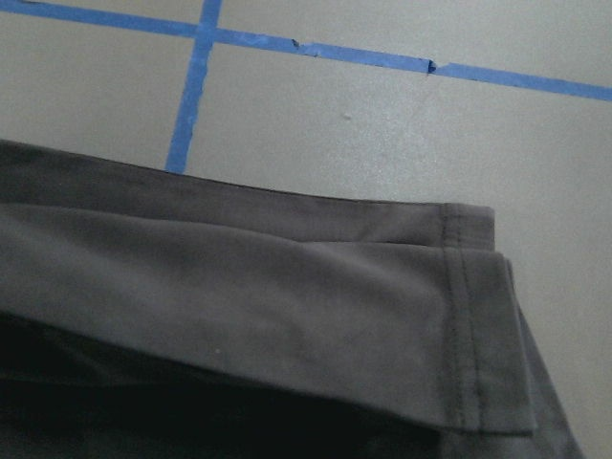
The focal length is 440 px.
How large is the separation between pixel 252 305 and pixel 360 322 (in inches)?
1.71

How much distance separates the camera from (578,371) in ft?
0.646

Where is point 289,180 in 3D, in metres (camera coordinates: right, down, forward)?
(-0.009, -0.023, 0.215)

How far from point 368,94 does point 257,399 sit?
163mm

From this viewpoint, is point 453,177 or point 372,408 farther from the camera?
point 453,177

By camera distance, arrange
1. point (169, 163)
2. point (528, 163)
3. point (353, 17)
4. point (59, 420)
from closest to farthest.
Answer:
point (59, 420), point (169, 163), point (528, 163), point (353, 17)

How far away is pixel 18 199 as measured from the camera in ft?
0.633

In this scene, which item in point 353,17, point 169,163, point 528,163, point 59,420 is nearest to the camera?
point 59,420

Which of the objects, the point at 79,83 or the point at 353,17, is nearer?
the point at 79,83

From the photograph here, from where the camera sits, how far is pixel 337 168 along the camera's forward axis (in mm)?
220

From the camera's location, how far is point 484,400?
0.560 ft

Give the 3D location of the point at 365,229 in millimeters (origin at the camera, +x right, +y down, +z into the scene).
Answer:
(27, 1, 207)

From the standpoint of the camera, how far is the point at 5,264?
0.165 m

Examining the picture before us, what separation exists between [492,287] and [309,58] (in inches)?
5.99

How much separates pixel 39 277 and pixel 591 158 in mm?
273

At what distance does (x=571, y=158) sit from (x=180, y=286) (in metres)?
0.213

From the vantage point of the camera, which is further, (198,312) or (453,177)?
(453,177)

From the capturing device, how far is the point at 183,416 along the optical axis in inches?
6.73

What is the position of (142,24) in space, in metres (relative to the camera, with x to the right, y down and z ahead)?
(-0.088, -0.110, 0.238)

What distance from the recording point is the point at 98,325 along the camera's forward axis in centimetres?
16.0

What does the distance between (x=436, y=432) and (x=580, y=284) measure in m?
0.103

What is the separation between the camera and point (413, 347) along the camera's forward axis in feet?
0.583

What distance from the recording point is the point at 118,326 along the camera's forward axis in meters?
0.162
